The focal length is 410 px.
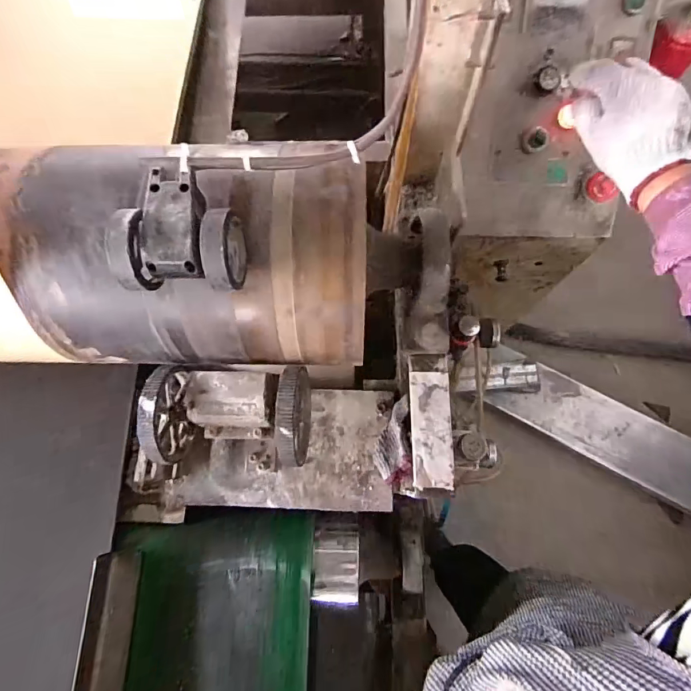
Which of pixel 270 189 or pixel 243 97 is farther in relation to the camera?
pixel 243 97

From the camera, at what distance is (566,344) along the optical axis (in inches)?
52.49

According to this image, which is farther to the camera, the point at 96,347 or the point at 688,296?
the point at 96,347

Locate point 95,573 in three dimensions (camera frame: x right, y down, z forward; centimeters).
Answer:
(-29.7, 27.1, 48.7)

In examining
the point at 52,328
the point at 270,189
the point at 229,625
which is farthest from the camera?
the point at 229,625

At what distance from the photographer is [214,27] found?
79.5 centimetres

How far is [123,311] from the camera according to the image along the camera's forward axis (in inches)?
14.95

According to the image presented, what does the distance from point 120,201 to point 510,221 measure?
49.1 centimetres

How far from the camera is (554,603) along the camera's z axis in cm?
53.8

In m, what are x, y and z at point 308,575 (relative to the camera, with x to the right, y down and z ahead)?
(-0.046, 0.283, 0.503)

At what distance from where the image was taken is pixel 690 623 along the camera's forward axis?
22.7 centimetres

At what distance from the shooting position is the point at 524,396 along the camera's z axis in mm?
1249

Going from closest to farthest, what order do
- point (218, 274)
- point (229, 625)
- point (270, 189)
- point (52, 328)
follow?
point (218, 274), point (270, 189), point (52, 328), point (229, 625)

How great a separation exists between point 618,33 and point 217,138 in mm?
595

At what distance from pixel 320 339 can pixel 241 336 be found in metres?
0.077

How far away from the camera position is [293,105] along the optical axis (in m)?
1.583

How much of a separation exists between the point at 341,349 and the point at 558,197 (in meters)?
0.394

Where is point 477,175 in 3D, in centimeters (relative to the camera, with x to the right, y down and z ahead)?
(18.4, -23.5, 56.8)

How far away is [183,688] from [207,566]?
0.408ft

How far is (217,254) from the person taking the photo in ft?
0.975

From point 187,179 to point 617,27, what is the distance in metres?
0.549

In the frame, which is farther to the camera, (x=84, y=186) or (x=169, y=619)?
(x=169, y=619)

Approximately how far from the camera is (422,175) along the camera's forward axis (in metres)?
0.540
